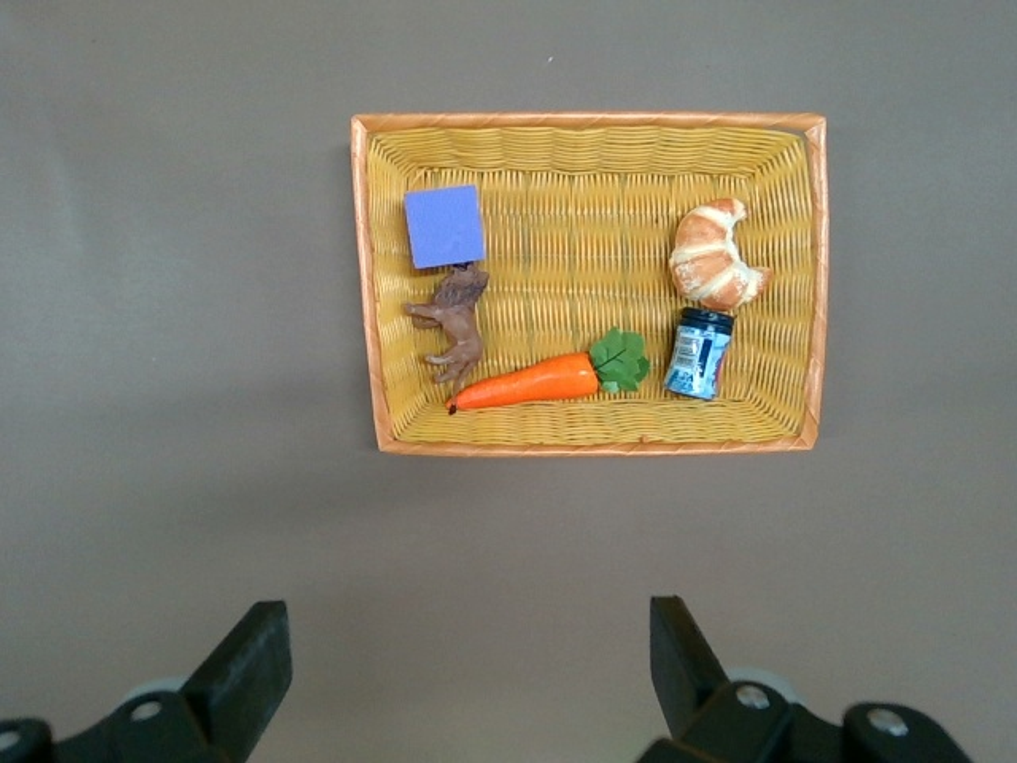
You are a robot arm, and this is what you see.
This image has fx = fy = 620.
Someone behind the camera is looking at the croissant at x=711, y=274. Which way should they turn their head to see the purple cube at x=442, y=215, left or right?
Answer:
left
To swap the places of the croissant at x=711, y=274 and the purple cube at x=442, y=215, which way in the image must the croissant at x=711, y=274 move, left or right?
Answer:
left
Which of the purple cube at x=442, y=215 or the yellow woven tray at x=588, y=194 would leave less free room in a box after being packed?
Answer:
the yellow woven tray
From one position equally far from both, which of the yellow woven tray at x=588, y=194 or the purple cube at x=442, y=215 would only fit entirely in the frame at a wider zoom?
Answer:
the yellow woven tray
